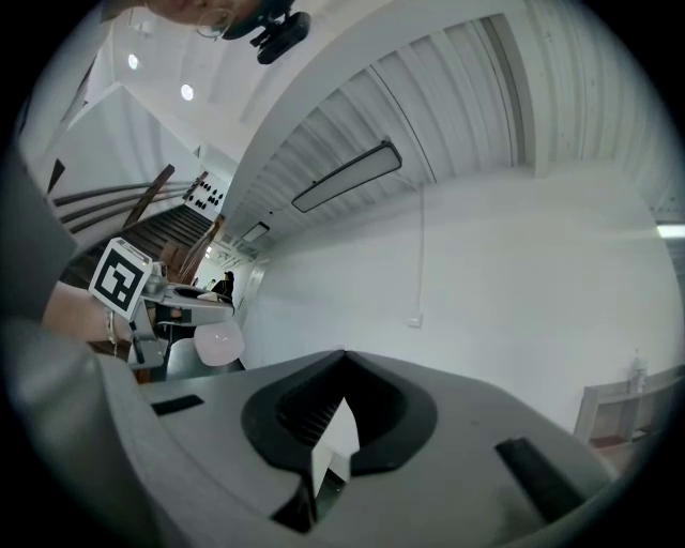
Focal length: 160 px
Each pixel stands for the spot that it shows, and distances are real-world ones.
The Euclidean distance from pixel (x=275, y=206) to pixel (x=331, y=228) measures 1.02 m.
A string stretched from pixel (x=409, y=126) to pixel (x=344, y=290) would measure 1.49 m.
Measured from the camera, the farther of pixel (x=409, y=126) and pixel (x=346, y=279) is pixel (x=346, y=279).
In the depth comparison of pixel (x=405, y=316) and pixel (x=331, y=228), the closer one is pixel (x=405, y=316).
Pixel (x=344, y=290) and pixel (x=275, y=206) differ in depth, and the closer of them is pixel (x=344, y=290).
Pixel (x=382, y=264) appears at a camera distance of 1.33 m.
